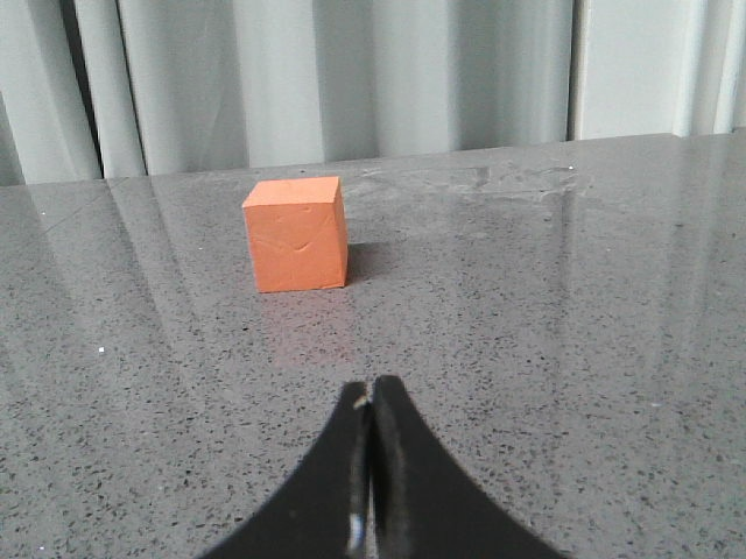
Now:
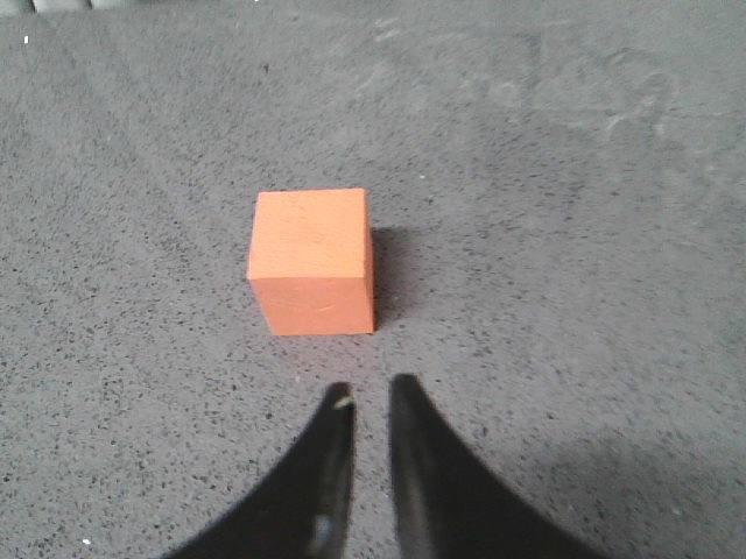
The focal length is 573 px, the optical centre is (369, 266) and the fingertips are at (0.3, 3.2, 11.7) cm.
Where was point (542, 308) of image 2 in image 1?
[489, 268]
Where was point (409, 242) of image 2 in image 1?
[380, 248]
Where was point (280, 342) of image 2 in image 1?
[263, 296]
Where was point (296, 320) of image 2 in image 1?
[278, 267]
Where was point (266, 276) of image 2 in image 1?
[255, 204]
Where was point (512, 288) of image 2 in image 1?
[463, 261]
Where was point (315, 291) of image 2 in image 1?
[294, 223]
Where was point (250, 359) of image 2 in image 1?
[234, 304]
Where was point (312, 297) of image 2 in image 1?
[292, 232]
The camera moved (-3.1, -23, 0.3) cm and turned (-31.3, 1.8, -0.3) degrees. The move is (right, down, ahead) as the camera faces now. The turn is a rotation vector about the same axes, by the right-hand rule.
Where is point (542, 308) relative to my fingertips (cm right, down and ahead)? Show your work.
Same point in image 1: (489, 268)
Lens distortion: small
Without the rotation = (489, 268) rotated by (31.3, -1.8, 0.3) degrees = (489, -78)
Shift in y = -78 - 308 = -386 px
Pixels from centre = -78 - 266 = -344 px
Depth = (focal length * move down - pixels from centre * move ahead) / shift = (573 * (-23) - (-344) * 0.3) / (-386) = (-13179 - (-103.2)) / (-386) = -13075.8 / (-386) = 33.9 cm
Right of the camera = (x - centre x) * depth / focal length = (542 - 369) * 33.9 / 573 = 10.2 cm
Down from the camera = (y - centre y) * depth / focal length = (308 - 266) * 33.9 / 573 = 2.5 cm
Offset = (right, down, depth) - fingertips = (10.2, 2.5, 33.9) - (0.3, 3.2, 11.7) = (9.9, -0.7, 22.2) cm
Is that point where the fingertips would close? no
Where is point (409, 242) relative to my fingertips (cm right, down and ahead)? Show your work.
Same point in image 1: (380, 248)
Lens distortion: small
Without the rotation = (380, 248) rotated by (31.3, -1.8, 0.3) degrees = (363, -108)
Shift in y = -108 - 242 = -350 px
Pixels from centre = -108 - 266 = -374 px
Depth = (focal length * move down - pixels from centre * move ahead) / shift = (573 * (-23) - (-374) * 0.3) / (-350) = (-13179 - (-112.2)) / (-350) = -13066.8 / (-350) = 37.3 cm
Right of the camera = (x - centre x) * depth / focal length = (409 - 369) * 37.3 / 573 = 2.6 cm
Down from the camera = (y - centre y) * depth / focal length = (242 - 266) * 37.3 / 573 = -1.6 cm
Offset = (right, down, depth) - fingertips = (2.6, -1.6, 37.3) - (0.3, 3.2, 11.7) = (2.3, -4.8, 25.6) cm
Is that point where the fingertips would close? no
